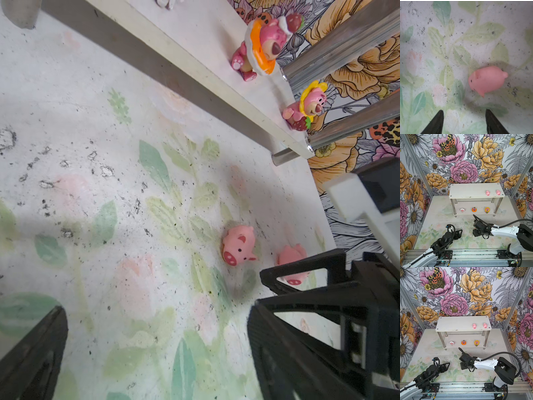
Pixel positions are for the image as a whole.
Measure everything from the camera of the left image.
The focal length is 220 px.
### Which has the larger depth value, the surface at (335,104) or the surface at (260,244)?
the surface at (335,104)

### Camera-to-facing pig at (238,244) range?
26.0 cm

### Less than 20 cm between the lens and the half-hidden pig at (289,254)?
no

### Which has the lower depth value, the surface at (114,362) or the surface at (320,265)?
the surface at (114,362)

